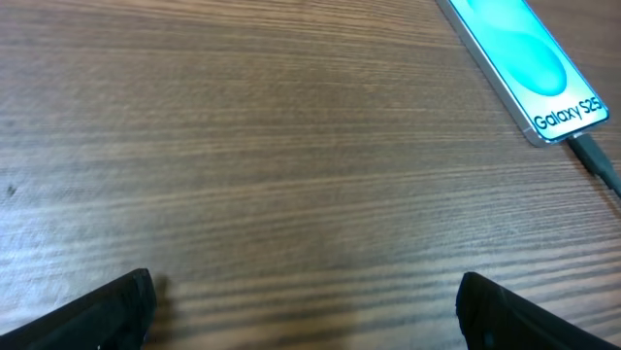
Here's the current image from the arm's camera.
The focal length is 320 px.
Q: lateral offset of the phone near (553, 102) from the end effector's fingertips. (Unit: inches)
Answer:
right by 5.7
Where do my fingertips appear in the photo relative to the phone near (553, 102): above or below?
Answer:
below
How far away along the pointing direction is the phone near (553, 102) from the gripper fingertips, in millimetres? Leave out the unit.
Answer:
115
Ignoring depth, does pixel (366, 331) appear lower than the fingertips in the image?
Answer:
yes
